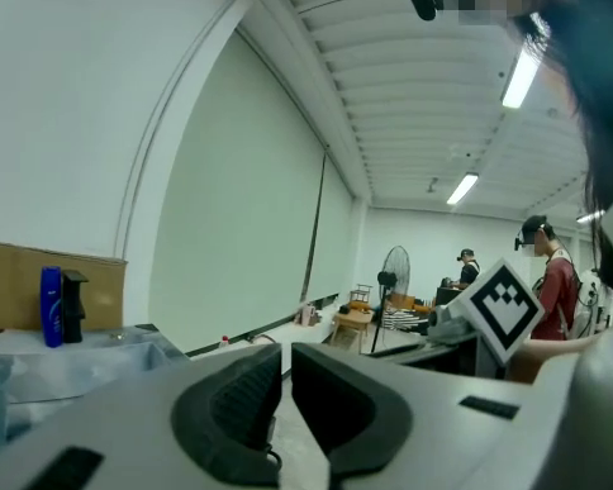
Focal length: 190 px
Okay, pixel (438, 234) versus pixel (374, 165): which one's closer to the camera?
pixel (374, 165)
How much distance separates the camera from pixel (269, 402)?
approximately 0.08 meters
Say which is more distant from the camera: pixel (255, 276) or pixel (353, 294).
pixel (353, 294)
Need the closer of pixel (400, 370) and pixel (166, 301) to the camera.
pixel (400, 370)
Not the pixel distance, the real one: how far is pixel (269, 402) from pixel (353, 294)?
approximately 3.94 meters
